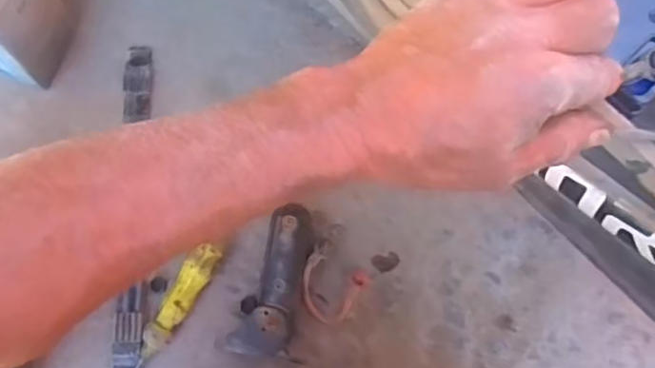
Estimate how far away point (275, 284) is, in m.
0.51
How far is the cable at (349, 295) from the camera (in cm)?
52.4
